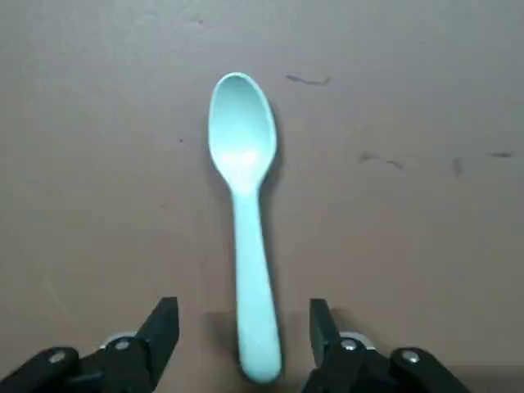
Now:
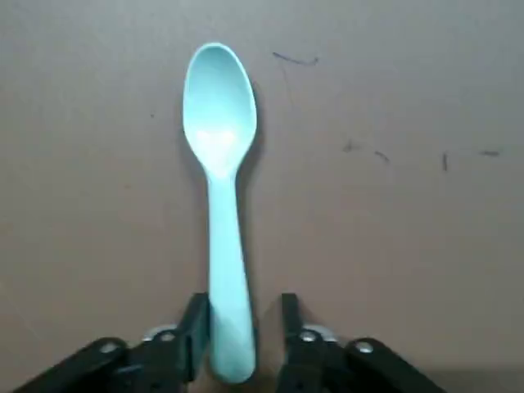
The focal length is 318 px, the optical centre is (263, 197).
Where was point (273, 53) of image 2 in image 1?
[288, 76]
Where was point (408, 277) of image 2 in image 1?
[428, 278]
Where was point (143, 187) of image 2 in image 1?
[175, 205]
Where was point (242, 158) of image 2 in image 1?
[265, 174]
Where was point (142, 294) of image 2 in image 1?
[178, 302]
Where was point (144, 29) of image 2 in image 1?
[170, 61]
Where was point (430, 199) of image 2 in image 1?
[445, 203]
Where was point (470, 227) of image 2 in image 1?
[486, 227]
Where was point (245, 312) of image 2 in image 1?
[274, 316]
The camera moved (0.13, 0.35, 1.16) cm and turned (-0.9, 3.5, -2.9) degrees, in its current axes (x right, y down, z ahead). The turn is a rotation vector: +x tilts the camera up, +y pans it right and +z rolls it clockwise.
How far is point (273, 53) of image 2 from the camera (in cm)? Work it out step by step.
Match in image 1: (288, 76)
Lens distortion: small
Without the rotation = (288, 76) rotated by (0.9, -3.5, 2.9) degrees = (275, 72)
Disparity in y = 72 - 53 = 19 px
Pixels from centre = 72 - 197 = -125 px
Depth = (focal length * move down - pixels from centre * move ahead) / disparity = (318 * 0.35 - (-125) * 1.16) / 19 = (111.3 - (-145)) / 19 = 256.3 / 19 = 13.5 cm
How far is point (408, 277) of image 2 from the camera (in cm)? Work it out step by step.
Match in image 1: (428, 278)
Lens distortion: small
Without the rotation = (428, 278) rotated by (0.9, -3.5, 2.9) degrees = (399, 278)
Disparity in x = 399 - 408 = -9 px, too small to triangulate
Estimated depth ≈ 14.3 cm
